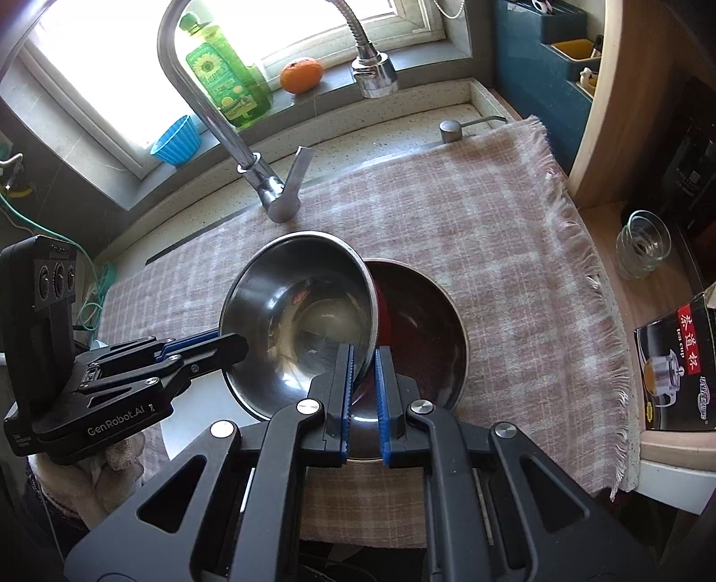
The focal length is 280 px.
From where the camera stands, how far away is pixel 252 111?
381 millimetres

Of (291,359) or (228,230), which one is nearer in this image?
(291,359)

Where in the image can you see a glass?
[642,244]

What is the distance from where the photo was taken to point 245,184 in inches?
18.28

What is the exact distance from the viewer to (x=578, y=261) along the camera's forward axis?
207 mm

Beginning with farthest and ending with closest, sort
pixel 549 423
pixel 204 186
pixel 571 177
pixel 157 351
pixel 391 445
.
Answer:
pixel 204 186 > pixel 571 177 > pixel 549 423 > pixel 157 351 > pixel 391 445

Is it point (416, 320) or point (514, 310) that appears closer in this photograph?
point (416, 320)

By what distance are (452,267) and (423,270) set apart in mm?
28

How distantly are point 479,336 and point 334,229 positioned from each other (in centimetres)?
19.4

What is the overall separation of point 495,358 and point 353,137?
1.288ft

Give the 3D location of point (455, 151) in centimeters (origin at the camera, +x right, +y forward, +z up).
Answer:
(11.9, 30.1, 16.4)

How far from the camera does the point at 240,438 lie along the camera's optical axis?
0.223 feet

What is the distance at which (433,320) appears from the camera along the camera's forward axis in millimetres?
181

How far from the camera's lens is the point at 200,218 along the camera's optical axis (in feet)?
1.566

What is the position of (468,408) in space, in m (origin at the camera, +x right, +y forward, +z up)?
(0.093, 0.205, -0.107)

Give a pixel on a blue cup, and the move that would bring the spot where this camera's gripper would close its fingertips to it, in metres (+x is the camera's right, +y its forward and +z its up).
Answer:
(177, 141), offset (-0.348, 0.258, 0.306)

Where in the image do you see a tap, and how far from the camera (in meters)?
[238,146], 0.277 meters

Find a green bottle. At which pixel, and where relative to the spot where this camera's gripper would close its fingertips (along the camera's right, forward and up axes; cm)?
(224, 76), offset (-21.4, 17.3, 36.1)

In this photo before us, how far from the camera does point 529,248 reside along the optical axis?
0.236m

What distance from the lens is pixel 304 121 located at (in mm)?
404

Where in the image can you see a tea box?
(676, 372)

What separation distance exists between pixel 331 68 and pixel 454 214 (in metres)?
0.387

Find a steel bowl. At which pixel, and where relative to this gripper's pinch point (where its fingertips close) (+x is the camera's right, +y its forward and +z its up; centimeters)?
[304, 323], offset (-3.9, 5.7, 0.9)
